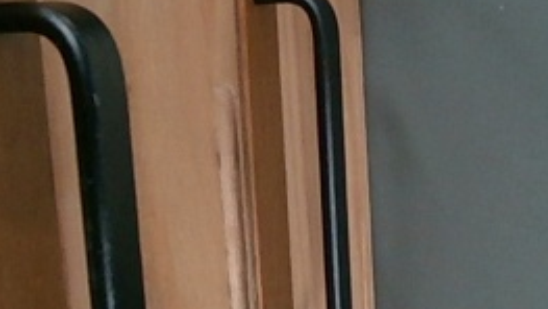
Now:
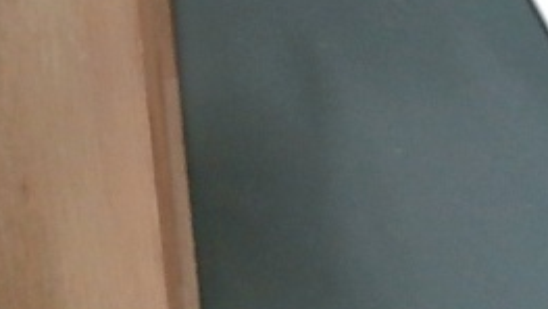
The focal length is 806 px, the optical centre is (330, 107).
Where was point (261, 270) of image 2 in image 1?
[431, 214]
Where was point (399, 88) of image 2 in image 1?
out of view
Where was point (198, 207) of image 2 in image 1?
[373, 158]
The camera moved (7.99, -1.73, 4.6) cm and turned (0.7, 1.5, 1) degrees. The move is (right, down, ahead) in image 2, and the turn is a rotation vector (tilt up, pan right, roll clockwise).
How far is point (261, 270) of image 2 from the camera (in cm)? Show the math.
Same point in image 1: (431, 214)
Lens distortion: small
Without the rotation = (431, 214) rotated by (-0.7, -1.5, -1) degrees = (412, 222)
Parallax in x = 412 - 261 = 151 px
Pixels from centre = 412 - 330 = 82 px
Depth = (focal length × move right - pixels from centre × move ahead) / parallax = (806 × 7.99 - 82 × 4.6) / 151 = (6439.94 - 377.2) / 151 = 6062.74 / 151 = 40.2 cm
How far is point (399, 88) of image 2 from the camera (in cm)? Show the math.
Same point in image 1: out of view, so can't triangulate
Estimated depth ≈ 36.2 cm
